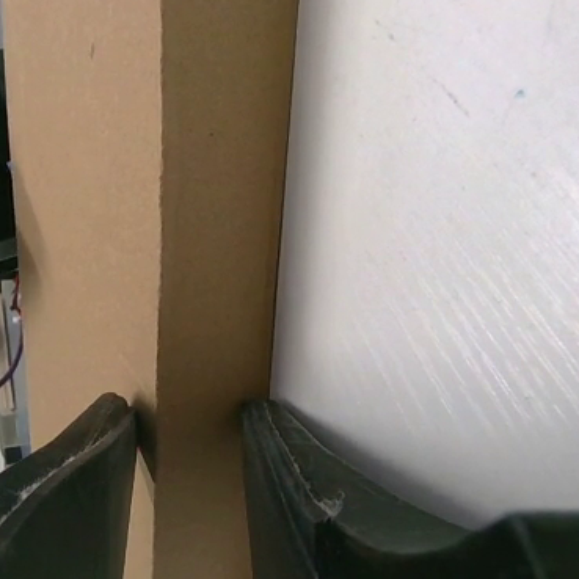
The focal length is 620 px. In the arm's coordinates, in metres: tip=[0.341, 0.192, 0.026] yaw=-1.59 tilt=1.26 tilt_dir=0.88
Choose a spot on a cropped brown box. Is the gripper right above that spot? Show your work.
Cropped brown box: pixel (149, 66)
Where the gripper would land: (258, 397)
Error right in the picture ~ 0.010 m (measured in the arm's xy plane; from this camera angle, the point appears left of the landing spot)
Error up in the picture ~ 0.075 m
Picture right, in the arm's axes = (cos(yaw), sin(yaw)) = (cos(-1.59), sin(-1.59)) = (-0.019, -1.000)
Picture up, in the arm's axes = (-sin(yaw), cos(yaw)) = (1.000, -0.019)
Move = error right * picture right + error up * picture up = 0.010 * (-0.019, -1.000) + 0.075 * (1.000, -0.019) = (0.075, -0.011) m
New position = tip + move = (0.341, 0.192) + (0.075, -0.011) = (0.416, 0.181) m
Length of the move = sqrt(0.075**2 + (-0.011)**2) = 0.076 m
Lined up (within 0.02 m)? 0.076 >= 0.02, so no
